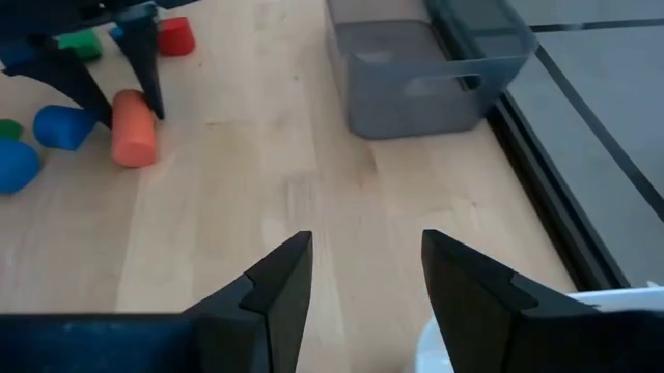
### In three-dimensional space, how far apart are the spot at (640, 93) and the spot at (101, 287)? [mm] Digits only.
2254

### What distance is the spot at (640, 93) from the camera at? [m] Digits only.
1.644

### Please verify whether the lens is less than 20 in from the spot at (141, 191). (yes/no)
yes

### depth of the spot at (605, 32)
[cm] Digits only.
194.2

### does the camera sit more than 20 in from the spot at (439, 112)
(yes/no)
no

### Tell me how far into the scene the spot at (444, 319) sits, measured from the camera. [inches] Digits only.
3.4

